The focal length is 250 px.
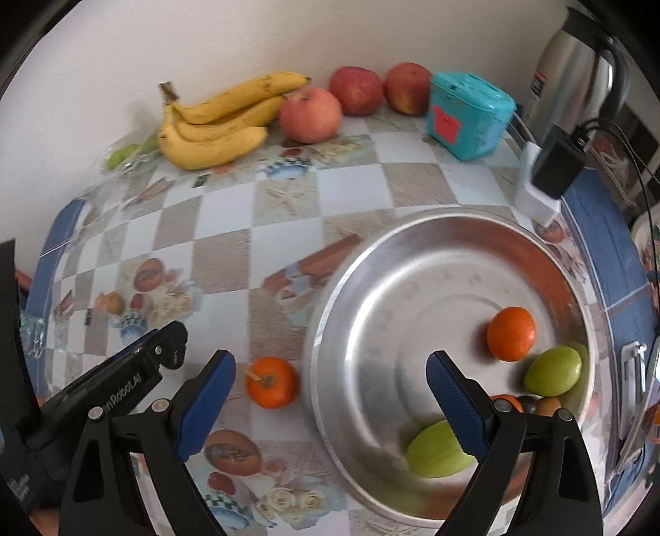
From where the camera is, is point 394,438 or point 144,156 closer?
point 394,438

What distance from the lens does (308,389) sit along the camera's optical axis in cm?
14.2

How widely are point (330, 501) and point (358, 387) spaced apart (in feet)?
0.313

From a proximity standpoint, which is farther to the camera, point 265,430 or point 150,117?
point 150,117

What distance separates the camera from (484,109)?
164mm

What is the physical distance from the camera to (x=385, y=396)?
6.42 inches

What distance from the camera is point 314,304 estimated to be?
7.73 inches

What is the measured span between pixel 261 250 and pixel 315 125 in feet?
0.492

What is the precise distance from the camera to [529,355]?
0.155 metres

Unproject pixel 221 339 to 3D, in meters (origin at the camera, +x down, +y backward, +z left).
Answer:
(0.047, -0.195, 0.090)

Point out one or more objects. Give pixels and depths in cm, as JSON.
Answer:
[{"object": "loose orange", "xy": [271, 382], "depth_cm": 14.9}, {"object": "white socket", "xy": [536, 202], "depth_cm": 18.3}]

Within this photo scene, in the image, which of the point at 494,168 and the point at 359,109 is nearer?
the point at 494,168

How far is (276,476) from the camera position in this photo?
14.7 centimetres

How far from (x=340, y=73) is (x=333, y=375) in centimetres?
34.4

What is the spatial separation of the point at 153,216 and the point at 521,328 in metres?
0.398

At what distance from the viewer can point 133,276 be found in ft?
0.769

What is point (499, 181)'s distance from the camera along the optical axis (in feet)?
0.733

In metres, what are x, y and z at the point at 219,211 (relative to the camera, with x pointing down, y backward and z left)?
(-0.077, -0.244, 0.116)
